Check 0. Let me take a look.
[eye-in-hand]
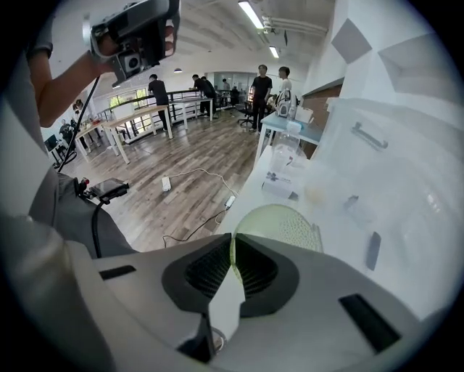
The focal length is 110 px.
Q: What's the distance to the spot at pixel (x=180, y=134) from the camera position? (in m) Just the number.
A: 2.5
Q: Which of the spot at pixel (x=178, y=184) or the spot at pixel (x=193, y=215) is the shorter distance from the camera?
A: spot at pixel (x=193, y=215)
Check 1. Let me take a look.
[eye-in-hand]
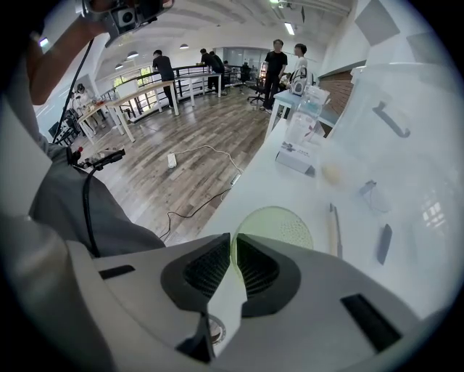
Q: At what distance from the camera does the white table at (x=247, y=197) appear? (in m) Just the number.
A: 0.2
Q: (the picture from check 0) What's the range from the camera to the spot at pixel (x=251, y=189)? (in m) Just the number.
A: 0.3
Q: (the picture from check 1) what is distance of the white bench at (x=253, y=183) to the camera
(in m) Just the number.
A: 0.2
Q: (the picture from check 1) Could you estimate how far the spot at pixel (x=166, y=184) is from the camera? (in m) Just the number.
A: 1.1
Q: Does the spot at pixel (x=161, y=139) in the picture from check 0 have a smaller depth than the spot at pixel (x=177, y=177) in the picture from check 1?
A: No
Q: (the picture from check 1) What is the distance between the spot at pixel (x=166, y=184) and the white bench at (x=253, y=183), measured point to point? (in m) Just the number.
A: 1.2
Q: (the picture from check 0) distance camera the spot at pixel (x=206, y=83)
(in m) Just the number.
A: 2.9
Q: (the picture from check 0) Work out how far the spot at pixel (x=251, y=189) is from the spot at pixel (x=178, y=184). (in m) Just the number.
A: 1.3
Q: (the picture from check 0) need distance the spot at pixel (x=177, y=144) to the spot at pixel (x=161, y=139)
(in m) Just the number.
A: 0.7
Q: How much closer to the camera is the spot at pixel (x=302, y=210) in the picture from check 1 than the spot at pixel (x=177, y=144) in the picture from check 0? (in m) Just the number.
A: 1.9
